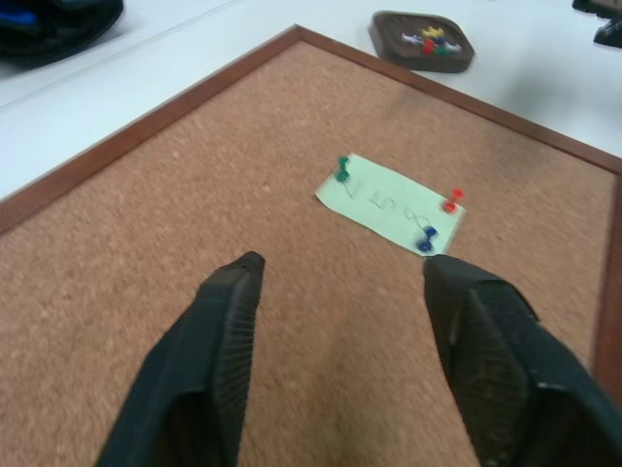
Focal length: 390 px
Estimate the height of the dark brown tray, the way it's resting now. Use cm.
1.7

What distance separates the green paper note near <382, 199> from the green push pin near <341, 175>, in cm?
2.8

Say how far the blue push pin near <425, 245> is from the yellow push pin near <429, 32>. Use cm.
25.4

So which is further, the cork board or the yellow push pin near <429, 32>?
yellow push pin

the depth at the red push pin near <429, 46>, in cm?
34.0

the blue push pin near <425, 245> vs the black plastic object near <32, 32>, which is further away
black plastic object

